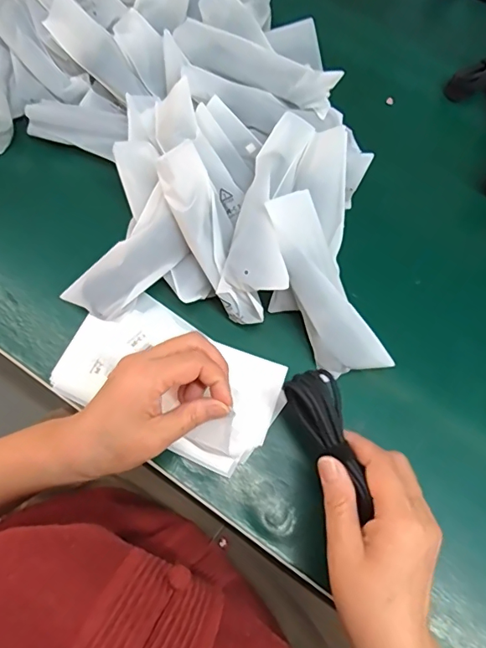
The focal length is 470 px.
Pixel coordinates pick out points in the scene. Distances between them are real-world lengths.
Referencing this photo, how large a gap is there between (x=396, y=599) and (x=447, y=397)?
0.19 meters

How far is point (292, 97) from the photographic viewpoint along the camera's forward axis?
422 mm

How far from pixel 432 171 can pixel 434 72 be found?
0.382ft

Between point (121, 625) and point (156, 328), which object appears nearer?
point (121, 625)

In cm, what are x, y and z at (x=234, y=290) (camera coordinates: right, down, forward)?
(-0.7, -2.7, 38.0)

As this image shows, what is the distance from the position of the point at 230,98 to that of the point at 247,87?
0.75 inches

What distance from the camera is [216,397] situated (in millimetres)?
333

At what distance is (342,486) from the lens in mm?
300

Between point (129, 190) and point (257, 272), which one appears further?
point (129, 190)

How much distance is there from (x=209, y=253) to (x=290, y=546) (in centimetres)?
23.4

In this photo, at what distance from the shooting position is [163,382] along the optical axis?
311mm

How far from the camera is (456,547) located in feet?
1.21

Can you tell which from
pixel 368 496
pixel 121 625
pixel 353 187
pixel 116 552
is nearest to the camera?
pixel 121 625

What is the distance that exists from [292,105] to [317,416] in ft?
0.92

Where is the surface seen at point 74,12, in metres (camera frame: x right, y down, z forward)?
(-0.146, -0.270, 0.410)

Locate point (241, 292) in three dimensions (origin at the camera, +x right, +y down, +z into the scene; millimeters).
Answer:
(-1, -25, 383)

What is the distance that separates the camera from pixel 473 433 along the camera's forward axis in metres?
0.40

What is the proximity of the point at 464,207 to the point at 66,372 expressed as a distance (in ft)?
1.42

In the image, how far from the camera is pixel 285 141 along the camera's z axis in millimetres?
386

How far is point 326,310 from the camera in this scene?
1.210ft

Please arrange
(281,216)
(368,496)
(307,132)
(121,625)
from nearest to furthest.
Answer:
1. (121,625)
2. (368,496)
3. (281,216)
4. (307,132)

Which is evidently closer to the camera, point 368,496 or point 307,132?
point 368,496

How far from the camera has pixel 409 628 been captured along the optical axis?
26.8 centimetres
